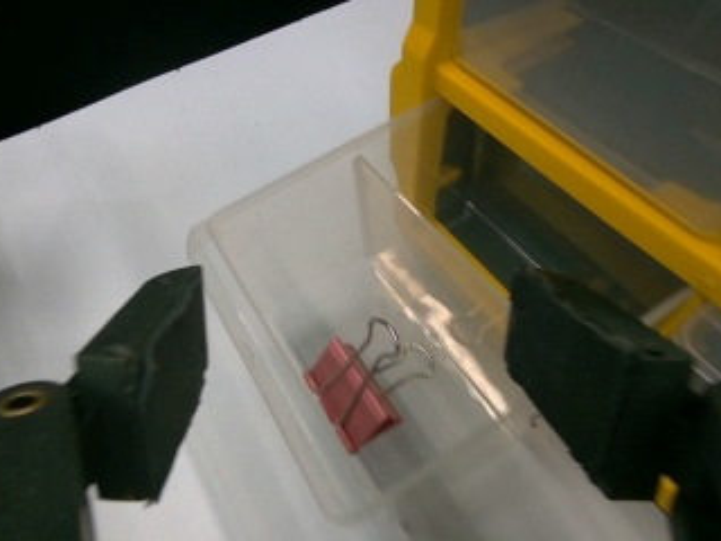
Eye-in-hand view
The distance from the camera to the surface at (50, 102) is 51.7 cm.
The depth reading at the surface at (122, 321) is 7.5 cm.
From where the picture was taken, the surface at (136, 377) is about 6.3 cm away.
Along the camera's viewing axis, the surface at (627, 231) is 15.7 cm out.
